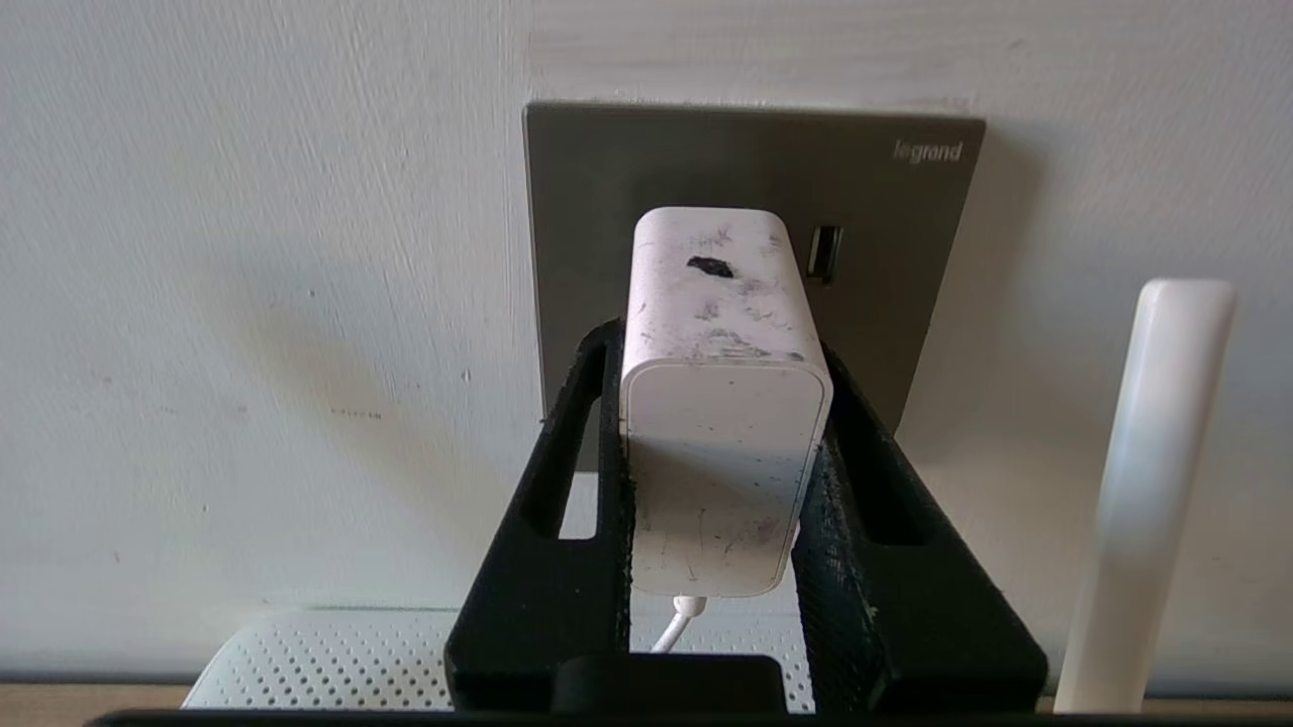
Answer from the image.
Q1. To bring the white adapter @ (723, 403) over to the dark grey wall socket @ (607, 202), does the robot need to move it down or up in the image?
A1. up

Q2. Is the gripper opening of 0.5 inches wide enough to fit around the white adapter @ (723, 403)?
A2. no

